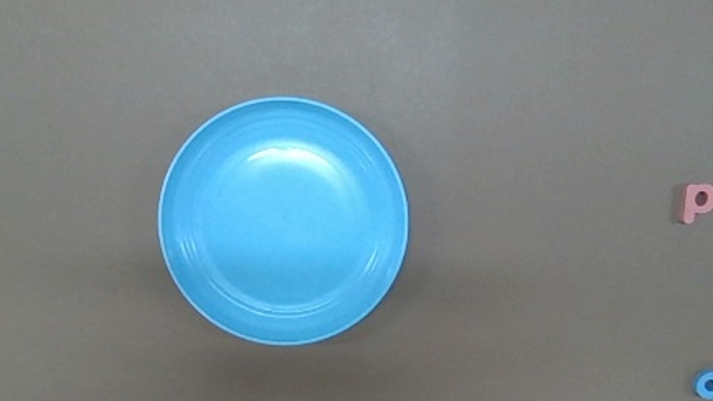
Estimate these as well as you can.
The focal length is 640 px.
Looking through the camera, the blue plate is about 521 millimeters away.
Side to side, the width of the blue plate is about 196 millimeters.
